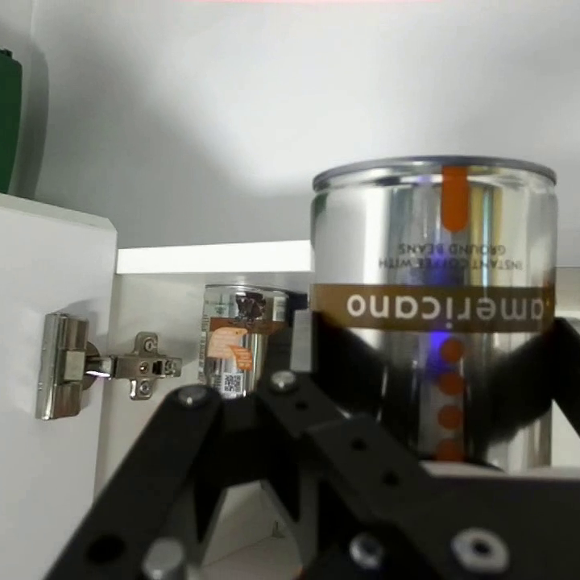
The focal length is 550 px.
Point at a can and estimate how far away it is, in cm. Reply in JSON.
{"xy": [434, 226], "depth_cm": 14.0}
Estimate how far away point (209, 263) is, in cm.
35.2
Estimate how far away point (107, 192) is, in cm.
85.7
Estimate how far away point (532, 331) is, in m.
0.15
